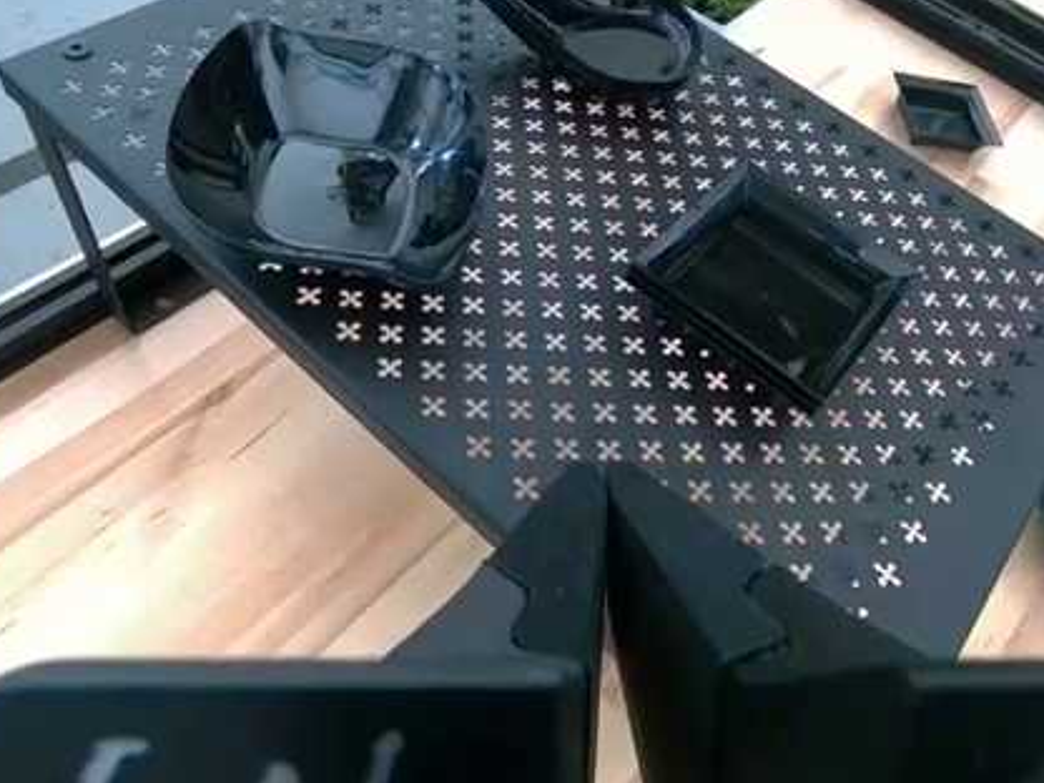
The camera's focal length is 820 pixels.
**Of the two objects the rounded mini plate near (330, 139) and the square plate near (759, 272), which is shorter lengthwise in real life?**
The square plate

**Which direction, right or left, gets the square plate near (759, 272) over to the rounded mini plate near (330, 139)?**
Left

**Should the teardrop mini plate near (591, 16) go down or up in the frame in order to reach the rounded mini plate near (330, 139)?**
Down

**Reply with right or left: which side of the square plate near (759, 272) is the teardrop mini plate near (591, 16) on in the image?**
Left

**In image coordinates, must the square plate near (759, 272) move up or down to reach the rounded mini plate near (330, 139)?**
Up

